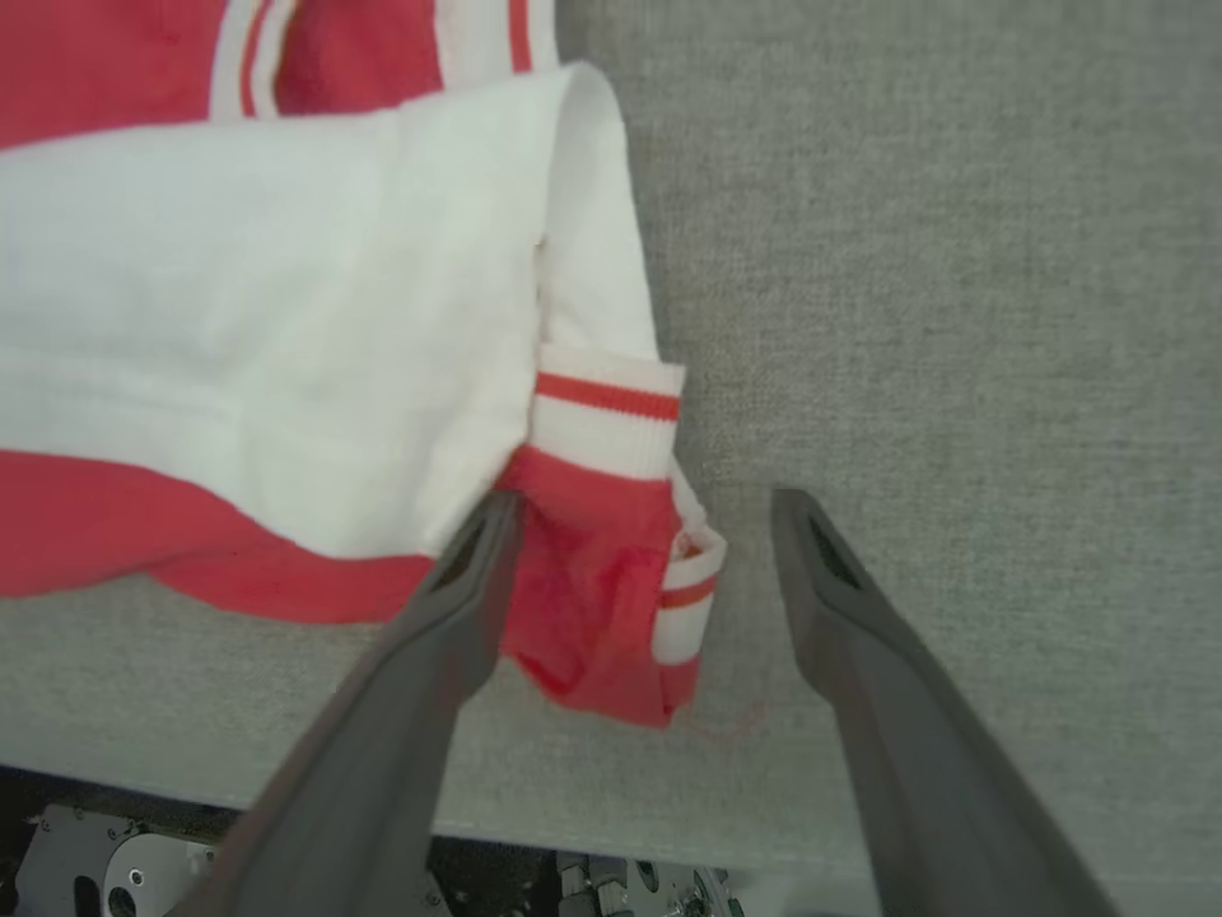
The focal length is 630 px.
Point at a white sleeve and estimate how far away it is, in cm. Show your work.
Position in the image: (217, 303)
Opposite edges: (201, 125), (257, 519)
Size in the image = sqrt((257 - 201)^2 + (519 - 125)^2) = 398 px
Physical size ≈ 6.2 cm
Distance = focal length * physical size / size in the image = 630 * 6.2 / 398 = 9.8 cm
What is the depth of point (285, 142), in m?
0.093
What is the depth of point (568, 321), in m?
0.090
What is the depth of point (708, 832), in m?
0.117
